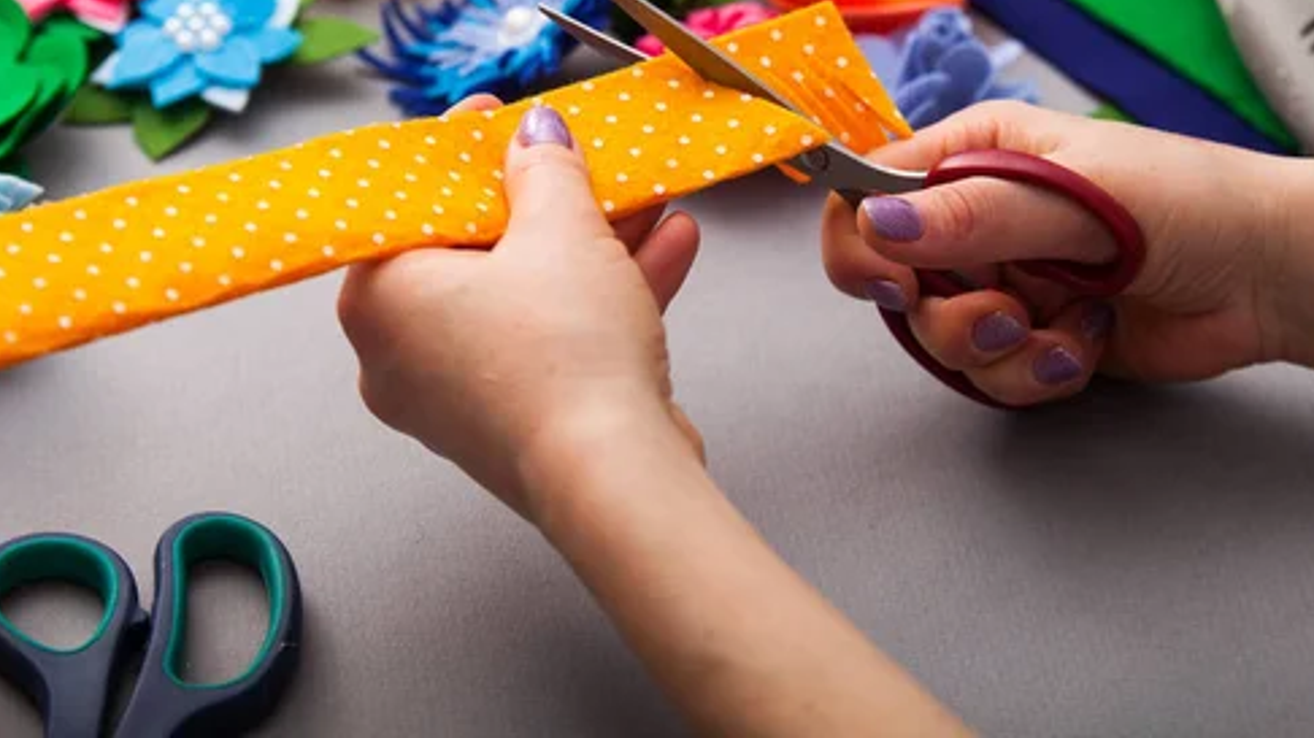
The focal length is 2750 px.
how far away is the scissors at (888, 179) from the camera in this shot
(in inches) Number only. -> 26.6
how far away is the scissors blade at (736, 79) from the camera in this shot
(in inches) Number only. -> 27.0
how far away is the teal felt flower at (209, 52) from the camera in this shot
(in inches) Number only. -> 31.2
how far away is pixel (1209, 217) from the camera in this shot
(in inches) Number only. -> 27.4
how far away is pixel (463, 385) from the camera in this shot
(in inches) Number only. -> 24.1
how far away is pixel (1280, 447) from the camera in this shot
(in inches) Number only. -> 28.1
